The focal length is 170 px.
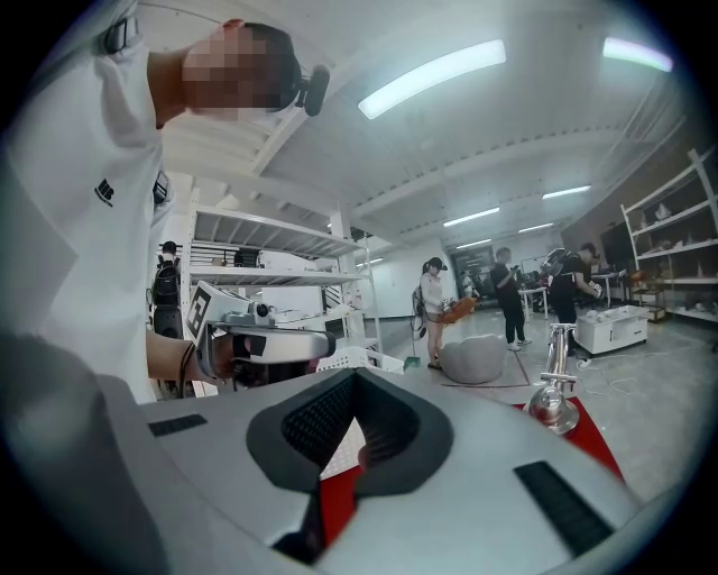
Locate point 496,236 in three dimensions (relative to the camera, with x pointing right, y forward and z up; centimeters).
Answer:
(461.5, 449.3, 157.4)

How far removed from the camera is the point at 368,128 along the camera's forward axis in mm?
1519

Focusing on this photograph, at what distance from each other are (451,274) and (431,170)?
4043 millimetres

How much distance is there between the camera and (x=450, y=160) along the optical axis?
2017 millimetres

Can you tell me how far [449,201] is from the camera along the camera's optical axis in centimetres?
324.6

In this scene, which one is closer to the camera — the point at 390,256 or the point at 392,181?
the point at 392,181

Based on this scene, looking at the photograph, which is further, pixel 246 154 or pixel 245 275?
pixel 246 154

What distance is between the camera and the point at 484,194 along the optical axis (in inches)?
114.53

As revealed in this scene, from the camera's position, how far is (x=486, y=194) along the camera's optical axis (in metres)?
2.90

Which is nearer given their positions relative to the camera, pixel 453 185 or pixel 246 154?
pixel 246 154

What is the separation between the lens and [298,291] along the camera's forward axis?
525.3 centimetres

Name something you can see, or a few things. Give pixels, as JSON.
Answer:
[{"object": "stand", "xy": [552, 399]}]

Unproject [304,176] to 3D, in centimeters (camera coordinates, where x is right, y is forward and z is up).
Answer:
(-75.8, 220.3, 159.3)

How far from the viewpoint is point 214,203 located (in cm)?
496.8

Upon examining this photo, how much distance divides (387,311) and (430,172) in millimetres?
4964

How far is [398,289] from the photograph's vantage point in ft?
19.92

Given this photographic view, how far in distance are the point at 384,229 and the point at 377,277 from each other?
2.66m

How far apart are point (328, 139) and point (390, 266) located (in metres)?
4.99
